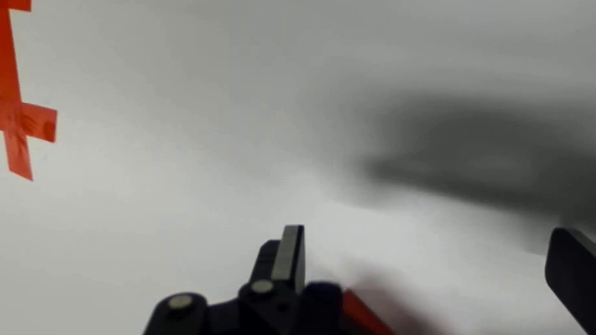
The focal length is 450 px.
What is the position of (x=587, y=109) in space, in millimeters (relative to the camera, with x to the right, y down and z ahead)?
(99, -20, 146)

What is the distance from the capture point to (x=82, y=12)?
0.754 feet

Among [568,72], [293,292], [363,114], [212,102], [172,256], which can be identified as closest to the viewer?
[293,292]

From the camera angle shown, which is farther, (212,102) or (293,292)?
(212,102)

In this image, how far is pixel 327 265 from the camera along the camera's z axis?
0.20m

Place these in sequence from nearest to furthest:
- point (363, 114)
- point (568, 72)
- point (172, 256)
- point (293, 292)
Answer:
1. point (293, 292)
2. point (568, 72)
3. point (363, 114)
4. point (172, 256)

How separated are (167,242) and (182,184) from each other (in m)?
0.04

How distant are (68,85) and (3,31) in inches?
1.94

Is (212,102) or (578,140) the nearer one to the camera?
(578,140)

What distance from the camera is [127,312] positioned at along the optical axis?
0.27m

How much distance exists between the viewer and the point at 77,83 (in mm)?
241

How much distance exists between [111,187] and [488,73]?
0.20 meters

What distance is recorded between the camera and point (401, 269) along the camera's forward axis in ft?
0.61

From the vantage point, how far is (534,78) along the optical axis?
15.1 centimetres

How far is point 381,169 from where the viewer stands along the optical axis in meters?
0.18

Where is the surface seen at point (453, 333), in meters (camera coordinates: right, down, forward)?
(0.066, 0.071, 0.183)

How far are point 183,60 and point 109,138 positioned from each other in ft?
0.21

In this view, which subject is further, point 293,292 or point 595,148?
point 595,148

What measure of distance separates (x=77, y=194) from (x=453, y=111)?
20.7 centimetres

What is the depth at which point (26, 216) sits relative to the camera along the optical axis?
0.928ft

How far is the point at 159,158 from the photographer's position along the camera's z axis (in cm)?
23.0

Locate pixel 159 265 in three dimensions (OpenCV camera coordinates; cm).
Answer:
(-7.4, 5.3, 24.6)

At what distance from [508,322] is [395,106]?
0.324 feet
